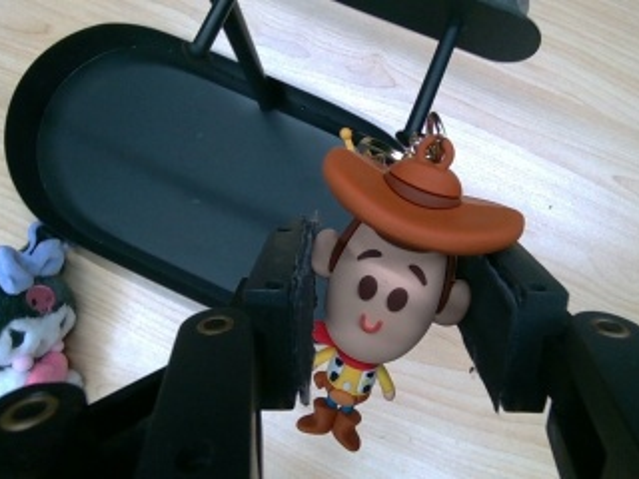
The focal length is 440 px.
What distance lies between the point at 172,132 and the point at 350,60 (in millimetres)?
140

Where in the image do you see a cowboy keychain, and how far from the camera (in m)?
(386,284), 0.086 m

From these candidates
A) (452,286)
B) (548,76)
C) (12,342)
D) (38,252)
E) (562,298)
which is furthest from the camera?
(548,76)

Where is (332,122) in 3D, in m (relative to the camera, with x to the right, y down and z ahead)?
(0.010, -0.083, 0.307)

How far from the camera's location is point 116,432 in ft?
0.214

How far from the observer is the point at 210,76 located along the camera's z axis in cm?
32.0

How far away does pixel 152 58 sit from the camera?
0.324m

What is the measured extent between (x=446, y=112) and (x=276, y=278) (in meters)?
0.272

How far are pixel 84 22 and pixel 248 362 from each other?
0.365 meters

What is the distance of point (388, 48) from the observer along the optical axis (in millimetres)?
318

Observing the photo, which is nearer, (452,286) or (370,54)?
(452,286)

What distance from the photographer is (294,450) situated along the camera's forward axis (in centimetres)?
30.4

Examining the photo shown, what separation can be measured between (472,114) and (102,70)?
0.272m

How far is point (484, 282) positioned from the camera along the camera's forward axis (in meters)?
0.085

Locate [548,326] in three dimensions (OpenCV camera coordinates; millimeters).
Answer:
(40, 15, 72)

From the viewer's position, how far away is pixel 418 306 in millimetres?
86

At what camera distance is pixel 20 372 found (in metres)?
0.275

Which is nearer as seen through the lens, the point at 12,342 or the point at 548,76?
the point at 12,342
